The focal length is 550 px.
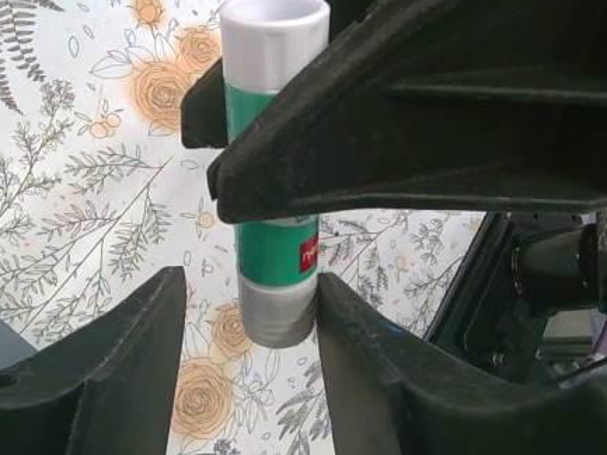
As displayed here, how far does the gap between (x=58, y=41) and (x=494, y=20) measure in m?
0.260

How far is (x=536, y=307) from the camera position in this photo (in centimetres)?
43.9

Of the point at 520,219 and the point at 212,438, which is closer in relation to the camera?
the point at 212,438

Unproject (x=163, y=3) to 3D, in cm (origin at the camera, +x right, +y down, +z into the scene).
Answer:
(-8.6, -13.8, 32.7)

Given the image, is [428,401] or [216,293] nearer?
[428,401]

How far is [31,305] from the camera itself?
251 millimetres

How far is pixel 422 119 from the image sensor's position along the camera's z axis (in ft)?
0.337

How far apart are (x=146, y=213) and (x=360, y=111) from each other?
0.220 meters

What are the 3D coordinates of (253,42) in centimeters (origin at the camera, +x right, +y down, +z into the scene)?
(-0.8, -3.1, 9.1)

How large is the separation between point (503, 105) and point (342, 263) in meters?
0.260

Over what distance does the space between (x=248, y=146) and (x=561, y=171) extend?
2.67 inches

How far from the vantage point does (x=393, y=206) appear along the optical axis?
0.111 metres

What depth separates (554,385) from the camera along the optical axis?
1.491ft

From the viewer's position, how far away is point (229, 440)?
294 mm

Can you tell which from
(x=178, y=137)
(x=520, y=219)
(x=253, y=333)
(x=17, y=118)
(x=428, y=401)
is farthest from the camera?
(x=520, y=219)

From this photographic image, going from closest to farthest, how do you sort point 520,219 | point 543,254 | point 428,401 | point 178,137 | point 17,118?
1. point 428,401
2. point 17,118
3. point 178,137
4. point 543,254
5. point 520,219

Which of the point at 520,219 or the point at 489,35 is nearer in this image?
the point at 489,35

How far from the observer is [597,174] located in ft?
0.378

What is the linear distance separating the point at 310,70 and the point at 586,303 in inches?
14.96

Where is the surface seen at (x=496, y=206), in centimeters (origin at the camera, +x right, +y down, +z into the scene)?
(3.8, -0.4, 11.3)

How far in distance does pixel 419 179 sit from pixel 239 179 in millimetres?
38

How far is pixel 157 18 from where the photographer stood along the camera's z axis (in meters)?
0.323

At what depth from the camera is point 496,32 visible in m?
0.098
